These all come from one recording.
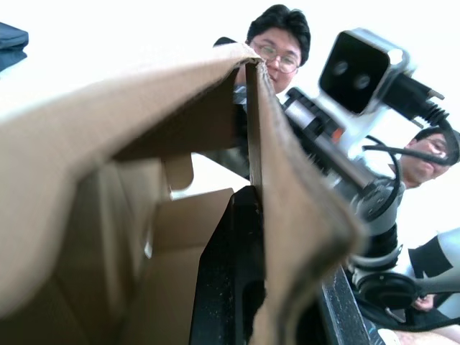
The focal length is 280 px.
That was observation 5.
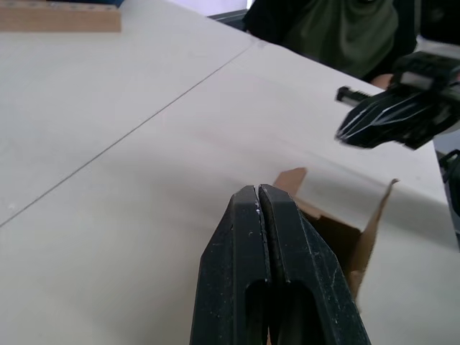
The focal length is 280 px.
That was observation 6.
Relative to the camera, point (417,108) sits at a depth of 7in.
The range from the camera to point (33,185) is 10in.
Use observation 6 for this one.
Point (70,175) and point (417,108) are 11in apart.
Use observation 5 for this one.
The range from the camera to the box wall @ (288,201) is 2in.
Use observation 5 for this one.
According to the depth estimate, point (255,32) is 34in from the camera.
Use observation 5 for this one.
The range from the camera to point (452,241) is 12in.
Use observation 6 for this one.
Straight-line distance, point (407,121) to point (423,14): 3in.
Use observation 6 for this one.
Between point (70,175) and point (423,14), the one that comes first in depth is point (423,14).
